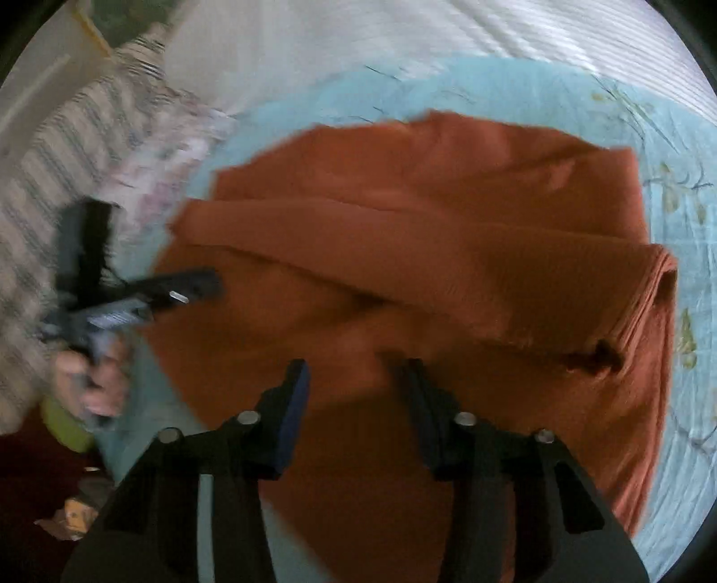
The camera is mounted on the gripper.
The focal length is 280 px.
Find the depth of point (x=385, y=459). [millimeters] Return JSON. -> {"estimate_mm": 110}
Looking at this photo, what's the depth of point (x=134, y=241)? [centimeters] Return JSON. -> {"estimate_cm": 47.5}
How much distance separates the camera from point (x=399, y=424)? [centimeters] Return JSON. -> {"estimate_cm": 11.4}
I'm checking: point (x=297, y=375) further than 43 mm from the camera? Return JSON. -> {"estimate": true}
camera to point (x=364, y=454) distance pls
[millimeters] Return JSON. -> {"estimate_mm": 114}
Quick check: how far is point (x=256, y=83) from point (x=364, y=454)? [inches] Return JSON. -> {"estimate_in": 24.1}
